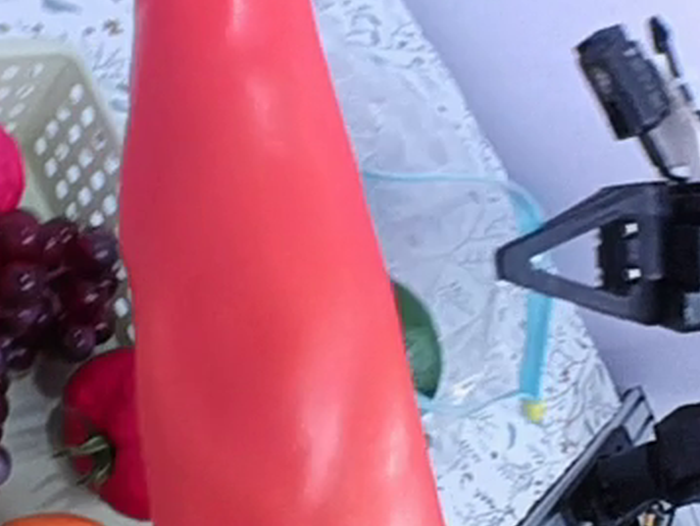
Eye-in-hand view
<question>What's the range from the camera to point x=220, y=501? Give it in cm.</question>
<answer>Estimated at 8 cm.</answer>
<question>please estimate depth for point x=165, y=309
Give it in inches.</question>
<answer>Maybe 3 in.</answer>
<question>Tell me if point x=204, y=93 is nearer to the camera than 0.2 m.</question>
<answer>Yes.</answer>
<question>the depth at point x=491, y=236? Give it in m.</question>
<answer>Approximately 0.71 m.</answer>
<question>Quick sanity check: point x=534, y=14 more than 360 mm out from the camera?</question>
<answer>Yes.</answer>
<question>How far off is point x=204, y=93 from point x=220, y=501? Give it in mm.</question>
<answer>Estimated: 51 mm.</answer>
